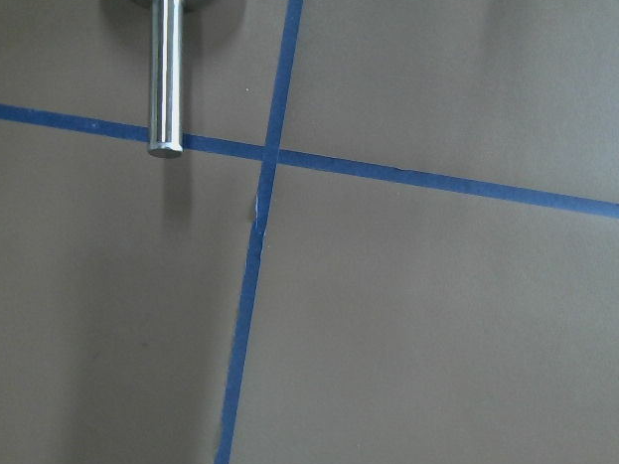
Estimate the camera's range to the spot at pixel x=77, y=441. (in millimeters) 302 mm.
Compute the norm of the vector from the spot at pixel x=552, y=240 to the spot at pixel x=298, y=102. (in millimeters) 201 mm.
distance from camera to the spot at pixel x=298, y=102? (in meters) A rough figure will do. 0.31 m.
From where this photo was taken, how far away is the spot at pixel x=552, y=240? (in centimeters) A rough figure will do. 32 cm.
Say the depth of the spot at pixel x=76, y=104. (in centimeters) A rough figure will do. 30 cm.
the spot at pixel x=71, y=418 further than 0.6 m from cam Nope.
